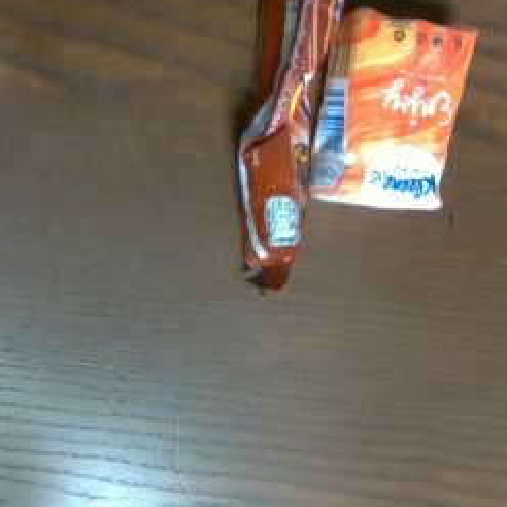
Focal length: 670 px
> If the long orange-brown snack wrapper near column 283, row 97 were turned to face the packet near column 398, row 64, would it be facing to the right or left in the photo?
right
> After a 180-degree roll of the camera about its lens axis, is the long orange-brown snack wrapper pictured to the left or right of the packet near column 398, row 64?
right
